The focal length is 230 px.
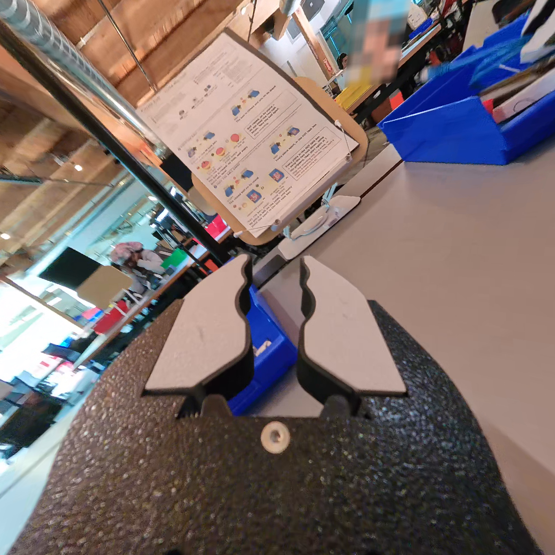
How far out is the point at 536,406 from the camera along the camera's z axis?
0.143 metres

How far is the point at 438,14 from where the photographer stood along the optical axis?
3495 millimetres

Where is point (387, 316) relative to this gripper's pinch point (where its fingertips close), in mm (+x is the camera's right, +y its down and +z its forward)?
(41, 25, -58)

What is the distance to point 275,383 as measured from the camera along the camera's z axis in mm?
303

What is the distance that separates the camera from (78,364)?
177.5 centimetres

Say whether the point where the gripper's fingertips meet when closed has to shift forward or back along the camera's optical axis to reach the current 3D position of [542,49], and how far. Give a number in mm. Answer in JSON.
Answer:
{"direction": "forward", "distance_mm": 120}

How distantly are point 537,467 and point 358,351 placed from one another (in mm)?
153

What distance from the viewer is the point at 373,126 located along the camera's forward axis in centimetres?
442.5

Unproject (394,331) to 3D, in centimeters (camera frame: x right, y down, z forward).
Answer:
(4.0, 1.8, 7.9)

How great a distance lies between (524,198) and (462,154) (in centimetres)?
15.0

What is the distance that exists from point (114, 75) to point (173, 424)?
584.1 cm

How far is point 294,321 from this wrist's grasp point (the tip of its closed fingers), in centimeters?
24.4

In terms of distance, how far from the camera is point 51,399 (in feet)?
8.881

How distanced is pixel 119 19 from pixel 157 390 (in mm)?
5075

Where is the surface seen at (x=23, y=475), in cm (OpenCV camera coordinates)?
(-62.6, 48.8, 57.3)

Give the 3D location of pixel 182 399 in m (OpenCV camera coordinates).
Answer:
(-0.024, 0.031, 0.060)

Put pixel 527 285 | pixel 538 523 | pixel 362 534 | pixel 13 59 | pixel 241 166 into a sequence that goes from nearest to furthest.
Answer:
pixel 362 534, pixel 538 523, pixel 527 285, pixel 241 166, pixel 13 59

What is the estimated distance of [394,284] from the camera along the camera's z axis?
11.42 inches

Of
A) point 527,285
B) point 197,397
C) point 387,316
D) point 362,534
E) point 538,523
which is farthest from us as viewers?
point 527,285

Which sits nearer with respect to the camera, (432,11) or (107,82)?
(107,82)

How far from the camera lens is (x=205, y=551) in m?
0.036

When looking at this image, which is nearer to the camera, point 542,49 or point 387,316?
point 387,316

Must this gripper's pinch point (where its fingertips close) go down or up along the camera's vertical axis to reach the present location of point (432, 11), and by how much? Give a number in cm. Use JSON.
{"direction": "up", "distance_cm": 406.3}

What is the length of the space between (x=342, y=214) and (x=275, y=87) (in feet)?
1.012

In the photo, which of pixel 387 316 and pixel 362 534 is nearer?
pixel 362 534

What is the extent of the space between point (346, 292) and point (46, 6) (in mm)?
3848

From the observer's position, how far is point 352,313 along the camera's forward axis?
0.282 feet
